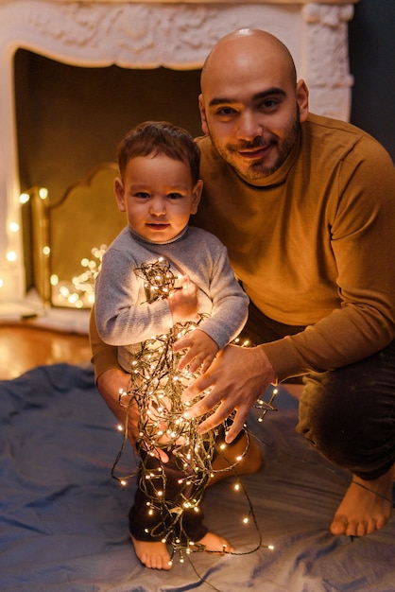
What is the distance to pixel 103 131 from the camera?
309 cm

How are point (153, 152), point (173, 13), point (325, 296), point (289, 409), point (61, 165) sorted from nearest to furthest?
point (153, 152) < point (325, 296) < point (289, 409) < point (173, 13) < point (61, 165)

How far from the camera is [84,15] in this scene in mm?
2756

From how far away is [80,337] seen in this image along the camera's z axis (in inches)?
119

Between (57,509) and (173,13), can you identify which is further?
(173,13)

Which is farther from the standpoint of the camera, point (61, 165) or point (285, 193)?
point (61, 165)

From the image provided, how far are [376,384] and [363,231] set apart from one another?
334mm

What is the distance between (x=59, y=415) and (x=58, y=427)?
0.08 meters

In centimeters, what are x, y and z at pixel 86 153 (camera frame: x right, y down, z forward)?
(-48, -62, 314)

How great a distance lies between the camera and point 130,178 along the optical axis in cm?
142

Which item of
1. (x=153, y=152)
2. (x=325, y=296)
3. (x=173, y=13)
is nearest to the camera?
(x=153, y=152)

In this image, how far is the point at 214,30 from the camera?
2652mm

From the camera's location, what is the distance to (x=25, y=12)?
2.84 metres

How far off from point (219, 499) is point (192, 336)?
60 centimetres

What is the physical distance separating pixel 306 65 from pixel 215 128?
1.22m

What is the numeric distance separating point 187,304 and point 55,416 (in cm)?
95

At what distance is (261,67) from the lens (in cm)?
146

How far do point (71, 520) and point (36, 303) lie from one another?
1648 millimetres

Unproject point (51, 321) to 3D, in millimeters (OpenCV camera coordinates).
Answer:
(-626, 107, 3102)

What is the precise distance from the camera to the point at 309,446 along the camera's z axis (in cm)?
200

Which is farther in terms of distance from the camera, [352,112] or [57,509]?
[352,112]

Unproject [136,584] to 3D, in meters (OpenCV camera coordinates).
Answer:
(-0.12, 0.57, 1.43)

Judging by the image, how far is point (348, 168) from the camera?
1503mm
